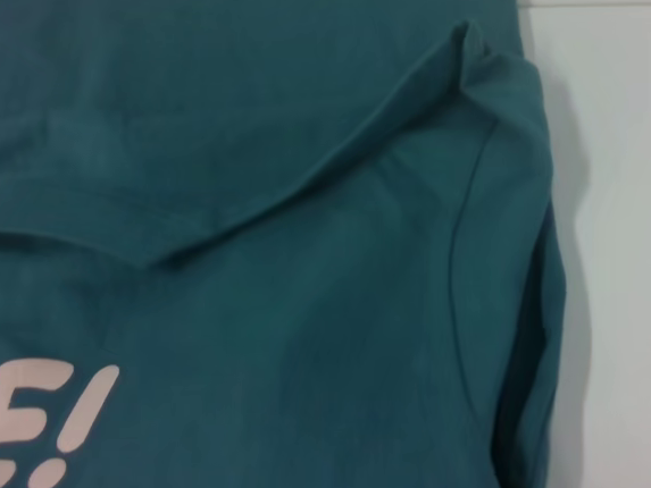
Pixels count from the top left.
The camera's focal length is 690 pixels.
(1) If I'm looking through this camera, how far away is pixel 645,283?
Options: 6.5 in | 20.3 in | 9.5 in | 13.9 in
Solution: 9.5 in
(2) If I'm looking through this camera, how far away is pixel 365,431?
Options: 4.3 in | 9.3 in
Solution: 9.3 in
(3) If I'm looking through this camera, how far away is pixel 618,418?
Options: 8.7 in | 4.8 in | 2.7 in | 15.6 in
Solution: 8.7 in
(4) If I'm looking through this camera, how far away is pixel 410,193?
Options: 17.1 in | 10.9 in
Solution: 10.9 in
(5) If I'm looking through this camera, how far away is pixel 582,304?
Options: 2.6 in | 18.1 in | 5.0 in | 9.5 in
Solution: 9.5 in
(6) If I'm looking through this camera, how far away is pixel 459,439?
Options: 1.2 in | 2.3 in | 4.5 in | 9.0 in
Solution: 9.0 in
